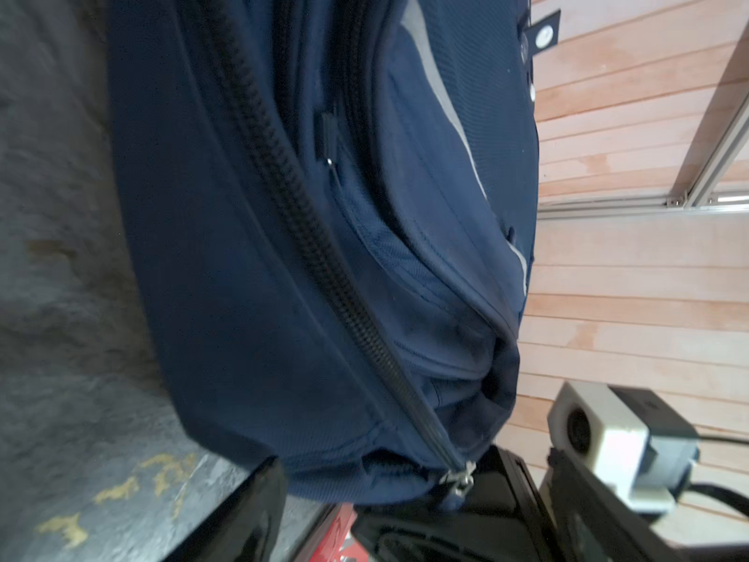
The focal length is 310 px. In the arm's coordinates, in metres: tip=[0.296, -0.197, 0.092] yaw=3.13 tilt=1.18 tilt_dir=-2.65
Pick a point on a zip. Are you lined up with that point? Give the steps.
Zip: pixel (269, 162)
Where the gripper would land if it went straight down: (236, 423)
Gap right in the picture ≈ -0.037 m, ignoring height (the point only appears right of the landing spot because of the viewpoint)
Gap up in the picture ≈ 0.077 m
Picture right, in the arm's axes = (cos(yaw), sin(yaw)) = (cos(3.13), sin(3.13)) = (-1.000, 0.012)
Picture up, in the arm's axes = (-sin(yaw), cos(yaw)) = (-0.012, -1.000)
Move = gap right × picture right + gap up × picture up = -0.037 × (-1.000, 0.012) + 0.077 × (-0.012, -1.000) = (0.036, -0.077) m
New position = tip + move = (0.296, -0.197) + (0.036, -0.077) = (0.332, -0.274) m
Distance to move = √(0.036² + (-0.077)²) = 0.085 m
Lined up (within 0.02 m)? 0.085 ≥ 0.02, so no
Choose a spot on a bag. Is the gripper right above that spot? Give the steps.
Bag: pixel (325, 131)
Where the gripper would land if it went straight down: (236, 423)
Gap right in the picture ≈ -0.023 m, ignoring height (the point only appears right of the landing spot because of the viewpoint)
Gap up in the picture ≈ 0.088 m
Picture right, in the arm's axes = (cos(yaw), sin(yaw)) = (cos(3.13), sin(3.13)) = (-1.000, 0.012)
Picture up, in the arm's axes = (-sin(yaw), cos(yaw)) = (-0.012, -1.000)
Move = gap right × picture right + gap up × picture up = -0.023 × (-1.000, 0.012) + 0.088 × (-0.012, -1.000) = (0.022, -0.088) m
New position = tip + move = (0.296, -0.197) + (0.022, -0.088) = (0.318, -0.285) m
Distance to move = √(0.022² + (-0.088)²) = 0.091 m
Lined up (within 0.02 m)? 0.091 ≥ 0.02, so no
